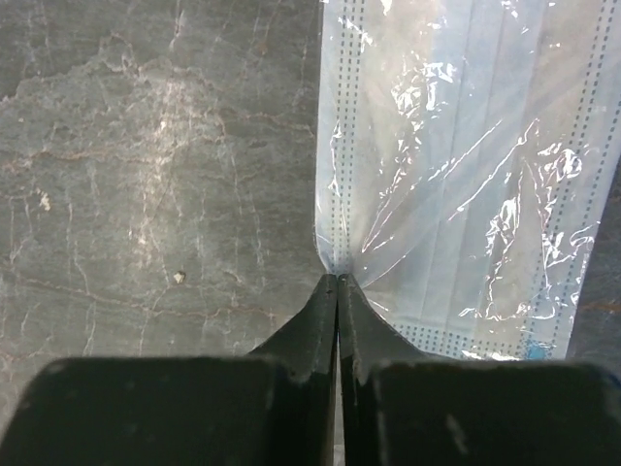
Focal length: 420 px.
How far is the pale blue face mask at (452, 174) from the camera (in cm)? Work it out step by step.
Real size: about 10.1 cm
Endpoints: (317, 170), (610, 180)
Apparent size = sqrt((610 - 317)^2 + (180 - 170)^2) = 293 px
Depth = focal length * real size / apparent size = 420 * 10.1 / 293 = 14.5 cm
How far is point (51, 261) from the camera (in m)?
0.150
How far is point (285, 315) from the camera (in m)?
0.158
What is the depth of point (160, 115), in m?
0.136
